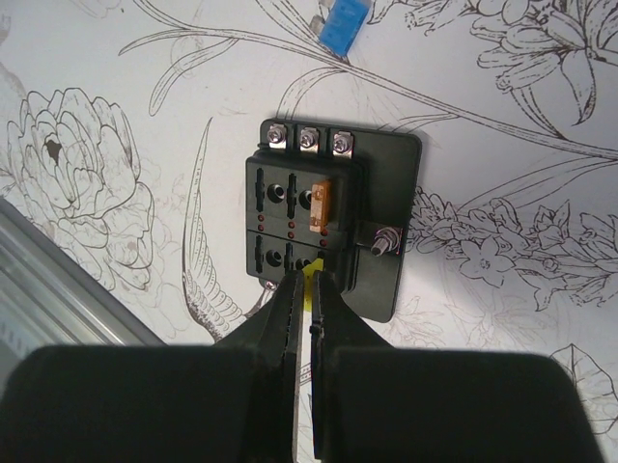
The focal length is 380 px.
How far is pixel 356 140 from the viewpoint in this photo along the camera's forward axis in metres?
0.151

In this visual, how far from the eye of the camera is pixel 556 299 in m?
0.146

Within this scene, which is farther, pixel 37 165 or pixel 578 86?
pixel 37 165

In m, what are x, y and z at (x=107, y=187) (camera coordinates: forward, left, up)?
(0.232, 0.126, 0.028)

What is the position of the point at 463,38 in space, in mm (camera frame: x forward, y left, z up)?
(130, -52, 68)

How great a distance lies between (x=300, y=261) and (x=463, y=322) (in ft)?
0.249

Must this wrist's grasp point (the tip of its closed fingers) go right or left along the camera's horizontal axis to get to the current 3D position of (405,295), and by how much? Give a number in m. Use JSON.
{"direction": "right", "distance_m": 0.048}

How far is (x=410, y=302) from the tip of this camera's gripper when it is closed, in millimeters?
57

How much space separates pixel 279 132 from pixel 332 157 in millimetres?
25

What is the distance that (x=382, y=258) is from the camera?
162 millimetres

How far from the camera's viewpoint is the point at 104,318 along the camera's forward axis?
28.2 cm

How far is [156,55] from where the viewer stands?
0.609 ft

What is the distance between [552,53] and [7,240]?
1.238 feet

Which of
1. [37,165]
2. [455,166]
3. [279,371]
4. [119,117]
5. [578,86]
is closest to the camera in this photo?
[279,371]

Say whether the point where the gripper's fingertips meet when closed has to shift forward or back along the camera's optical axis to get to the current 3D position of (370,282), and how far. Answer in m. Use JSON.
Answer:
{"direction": "forward", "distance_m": 0.020}

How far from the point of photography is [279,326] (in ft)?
0.290

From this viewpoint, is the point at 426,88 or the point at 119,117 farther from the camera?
the point at 119,117

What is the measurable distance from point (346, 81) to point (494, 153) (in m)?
0.064

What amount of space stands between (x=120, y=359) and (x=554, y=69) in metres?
0.146

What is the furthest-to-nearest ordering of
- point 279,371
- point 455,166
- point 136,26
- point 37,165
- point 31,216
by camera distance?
point 31,216 > point 37,165 > point 136,26 > point 455,166 > point 279,371

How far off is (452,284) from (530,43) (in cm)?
9.3

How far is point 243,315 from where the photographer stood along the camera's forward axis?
0.219m

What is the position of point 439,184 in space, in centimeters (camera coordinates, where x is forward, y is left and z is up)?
(15.0, -5.1, 1.9)

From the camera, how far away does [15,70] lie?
0.232 m

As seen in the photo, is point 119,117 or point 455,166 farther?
point 119,117

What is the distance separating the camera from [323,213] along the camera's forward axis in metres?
0.145

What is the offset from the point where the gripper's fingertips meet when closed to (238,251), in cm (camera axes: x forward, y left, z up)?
(5.6, 3.4, 0.8)
